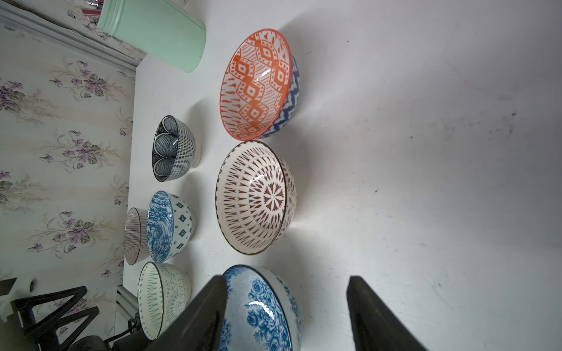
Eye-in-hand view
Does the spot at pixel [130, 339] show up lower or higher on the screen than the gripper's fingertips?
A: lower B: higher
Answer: A
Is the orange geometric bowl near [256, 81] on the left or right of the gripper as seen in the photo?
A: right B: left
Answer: B
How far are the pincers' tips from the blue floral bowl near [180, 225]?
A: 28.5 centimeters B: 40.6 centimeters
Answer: A
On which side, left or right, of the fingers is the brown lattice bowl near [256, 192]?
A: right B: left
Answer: B
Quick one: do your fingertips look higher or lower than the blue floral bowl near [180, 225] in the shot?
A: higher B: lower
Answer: B
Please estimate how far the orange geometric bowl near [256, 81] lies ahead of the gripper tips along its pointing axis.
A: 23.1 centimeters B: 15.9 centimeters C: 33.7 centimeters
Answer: A
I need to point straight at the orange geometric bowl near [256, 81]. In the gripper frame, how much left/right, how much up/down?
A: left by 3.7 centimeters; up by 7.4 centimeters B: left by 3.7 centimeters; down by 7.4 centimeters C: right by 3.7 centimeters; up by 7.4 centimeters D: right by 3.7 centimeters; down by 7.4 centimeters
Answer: A
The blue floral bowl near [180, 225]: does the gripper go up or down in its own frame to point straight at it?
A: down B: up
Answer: A
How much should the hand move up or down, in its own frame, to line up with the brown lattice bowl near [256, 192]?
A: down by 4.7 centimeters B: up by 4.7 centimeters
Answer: A
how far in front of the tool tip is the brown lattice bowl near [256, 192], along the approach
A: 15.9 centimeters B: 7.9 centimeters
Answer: A
